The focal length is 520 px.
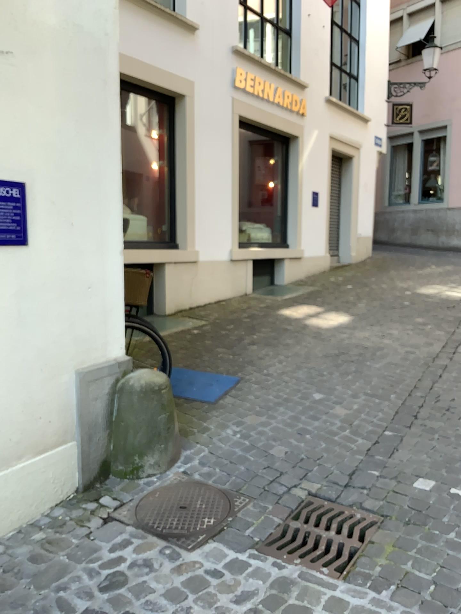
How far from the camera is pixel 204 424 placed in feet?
11.3

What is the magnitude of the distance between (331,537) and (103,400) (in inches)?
53.0

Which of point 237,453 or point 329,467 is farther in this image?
point 237,453

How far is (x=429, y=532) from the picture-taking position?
226 centimetres

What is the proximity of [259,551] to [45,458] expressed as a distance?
3.65 feet

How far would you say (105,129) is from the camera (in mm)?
2650

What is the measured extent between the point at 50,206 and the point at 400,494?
2.22 metres

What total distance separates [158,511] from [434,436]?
175 cm

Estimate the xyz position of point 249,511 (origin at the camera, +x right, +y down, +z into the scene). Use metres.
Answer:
(0.09, 1.00, 2.51)

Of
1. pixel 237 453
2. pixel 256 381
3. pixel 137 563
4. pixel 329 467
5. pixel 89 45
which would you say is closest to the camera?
pixel 137 563

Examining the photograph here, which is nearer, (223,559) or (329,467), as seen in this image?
(223,559)

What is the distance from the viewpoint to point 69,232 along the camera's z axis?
2.56 meters

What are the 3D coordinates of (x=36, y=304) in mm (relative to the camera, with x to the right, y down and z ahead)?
(-907, -3, 2395)

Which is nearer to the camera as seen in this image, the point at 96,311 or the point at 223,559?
the point at 223,559

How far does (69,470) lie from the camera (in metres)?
2.65

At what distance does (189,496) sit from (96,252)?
1.36 meters

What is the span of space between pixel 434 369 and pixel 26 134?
3.63m

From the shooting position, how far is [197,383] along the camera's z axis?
13.3ft

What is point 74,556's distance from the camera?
2184 millimetres

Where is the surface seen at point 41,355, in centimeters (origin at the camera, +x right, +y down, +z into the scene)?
(-90, 24, 244)

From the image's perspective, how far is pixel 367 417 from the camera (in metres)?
3.49

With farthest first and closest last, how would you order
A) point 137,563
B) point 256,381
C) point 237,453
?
point 256,381
point 237,453
point 137,563

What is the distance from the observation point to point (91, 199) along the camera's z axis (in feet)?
8.75
